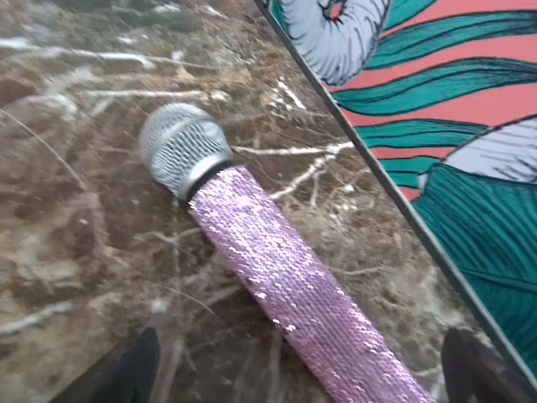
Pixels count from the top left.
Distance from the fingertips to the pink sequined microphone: 0.047 m.
